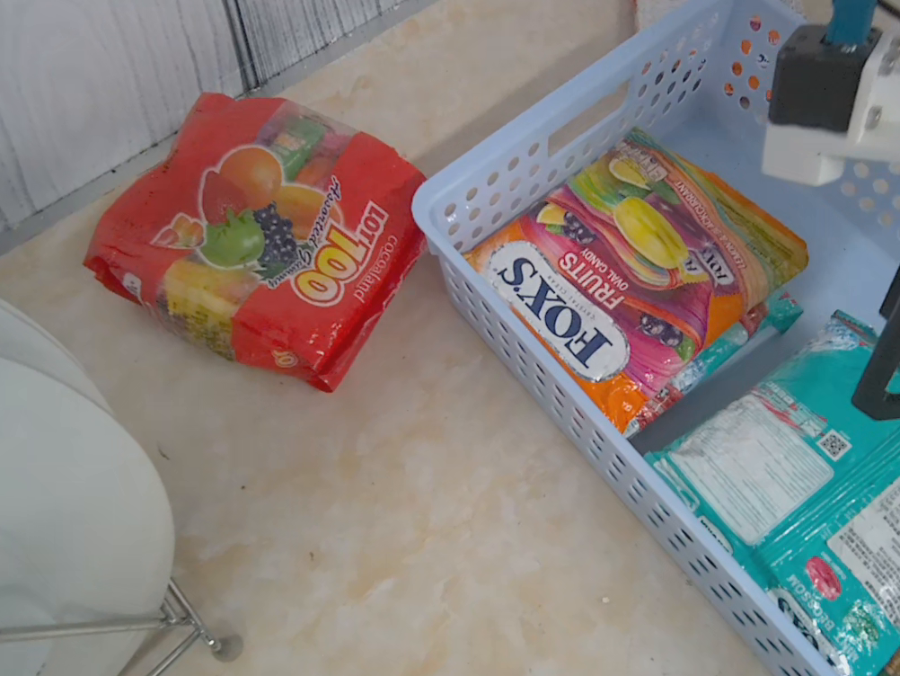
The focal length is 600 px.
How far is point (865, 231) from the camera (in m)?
0.380
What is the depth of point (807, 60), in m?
0.207
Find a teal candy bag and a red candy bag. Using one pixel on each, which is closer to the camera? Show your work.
Teal candy bag: at (855, 508), depth ≈ 27.1 cm
Red candy bag: at (262, 238), depth ≈ 33.0 cm
Comparison: 27.1 < 33.0
Closer: teal candy bag
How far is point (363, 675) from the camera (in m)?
0.300
